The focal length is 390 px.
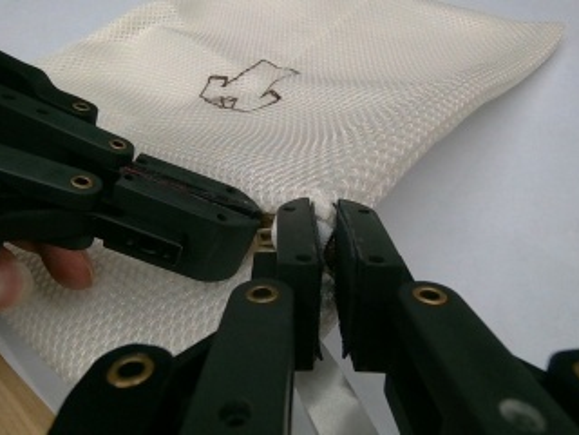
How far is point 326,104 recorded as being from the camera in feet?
0.764

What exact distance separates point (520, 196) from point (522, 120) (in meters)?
0.062

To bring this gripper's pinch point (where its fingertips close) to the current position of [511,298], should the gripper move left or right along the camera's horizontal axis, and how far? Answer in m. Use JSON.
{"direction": "right", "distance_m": 0.083}

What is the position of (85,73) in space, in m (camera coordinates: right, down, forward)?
(-0.142, -0.101, 0.273)

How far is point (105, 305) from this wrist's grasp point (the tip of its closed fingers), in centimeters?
8.1

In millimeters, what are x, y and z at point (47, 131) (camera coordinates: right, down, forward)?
(-76, -27, 124)

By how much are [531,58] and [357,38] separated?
0.117 meters

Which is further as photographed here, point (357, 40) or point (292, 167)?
point (357, 40)

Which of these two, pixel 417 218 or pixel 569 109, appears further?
pixel 569 109

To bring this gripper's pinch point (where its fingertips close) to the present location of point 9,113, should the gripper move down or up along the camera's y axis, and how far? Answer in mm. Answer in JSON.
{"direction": "up", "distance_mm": 39}

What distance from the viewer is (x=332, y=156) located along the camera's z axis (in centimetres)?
15.8

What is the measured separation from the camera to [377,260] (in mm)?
78

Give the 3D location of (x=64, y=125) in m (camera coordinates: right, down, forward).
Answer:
(-0.070, -0.029, 0.122)

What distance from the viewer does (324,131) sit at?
0.671ft

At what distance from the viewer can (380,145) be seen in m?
0.155

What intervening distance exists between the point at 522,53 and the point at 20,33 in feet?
1.268

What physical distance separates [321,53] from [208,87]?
8.5 cm

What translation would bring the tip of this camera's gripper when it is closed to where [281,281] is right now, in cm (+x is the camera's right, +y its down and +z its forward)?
(-1.0, 0.6, -3.5)

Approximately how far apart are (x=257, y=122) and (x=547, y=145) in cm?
16.2

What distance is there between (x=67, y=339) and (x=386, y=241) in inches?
4.37

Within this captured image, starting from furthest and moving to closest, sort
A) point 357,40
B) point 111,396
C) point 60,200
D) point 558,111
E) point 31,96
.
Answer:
1. point 357,40
2. point 558,111
3. point 31,96
4. point 60,200
5. point 111,396

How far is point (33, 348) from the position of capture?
0.483ft

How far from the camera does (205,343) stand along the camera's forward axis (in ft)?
0.218

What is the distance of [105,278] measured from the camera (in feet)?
0.481

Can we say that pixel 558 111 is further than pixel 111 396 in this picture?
Yes

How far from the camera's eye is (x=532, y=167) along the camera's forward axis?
0.208 metres

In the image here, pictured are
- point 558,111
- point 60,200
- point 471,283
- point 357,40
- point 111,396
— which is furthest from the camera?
point 357,40
